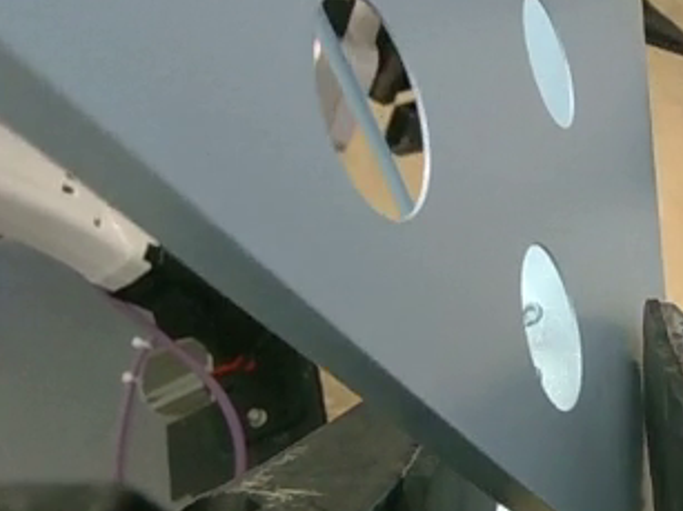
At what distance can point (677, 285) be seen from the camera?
0.64m

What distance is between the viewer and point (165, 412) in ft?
2.66

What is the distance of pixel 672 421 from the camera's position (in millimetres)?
100

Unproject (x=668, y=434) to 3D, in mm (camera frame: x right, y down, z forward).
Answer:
(36, 20, 103)

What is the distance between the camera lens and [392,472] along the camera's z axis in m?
0.09

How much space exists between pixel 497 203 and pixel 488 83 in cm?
1.7

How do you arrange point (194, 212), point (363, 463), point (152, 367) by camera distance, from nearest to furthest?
point (194, 212) → point (363, 463) → point (152, 367)

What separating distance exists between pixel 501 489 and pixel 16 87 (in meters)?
0.06

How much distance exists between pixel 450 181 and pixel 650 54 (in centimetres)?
71.3

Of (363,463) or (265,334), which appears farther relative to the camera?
(265,334)

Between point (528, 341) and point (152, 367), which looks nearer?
point (528, 341)

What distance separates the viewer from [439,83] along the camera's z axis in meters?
0.10

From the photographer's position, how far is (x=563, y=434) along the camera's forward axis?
10.3cm

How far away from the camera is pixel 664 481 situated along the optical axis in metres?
0.11

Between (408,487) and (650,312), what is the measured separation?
0.06 m

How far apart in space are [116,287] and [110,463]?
0.609 ft

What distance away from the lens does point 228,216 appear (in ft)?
0.21

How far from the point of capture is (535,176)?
0.391 feet

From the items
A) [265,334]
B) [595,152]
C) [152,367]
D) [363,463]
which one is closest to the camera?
[363,463]

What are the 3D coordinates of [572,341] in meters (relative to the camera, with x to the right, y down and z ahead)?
(0.028, 0.010, 0.114)

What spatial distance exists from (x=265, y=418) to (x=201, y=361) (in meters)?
0.07

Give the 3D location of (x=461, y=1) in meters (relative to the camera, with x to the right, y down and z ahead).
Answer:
(0.014, -0.030, 0.113)

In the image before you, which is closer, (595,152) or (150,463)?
(595,152)
